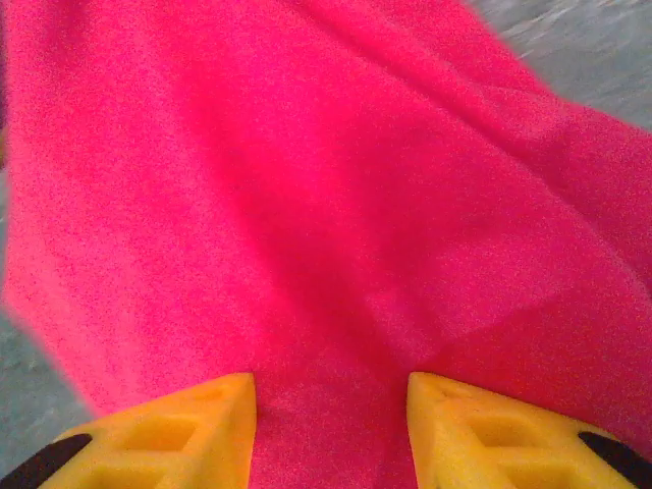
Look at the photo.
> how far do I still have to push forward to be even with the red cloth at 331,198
Still 2.8 centimeters.
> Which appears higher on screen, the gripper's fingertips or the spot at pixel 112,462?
The gripper's fingertips are higher in the image.
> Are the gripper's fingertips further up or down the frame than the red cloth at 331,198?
The gripper's fingertips are further down in the frame.
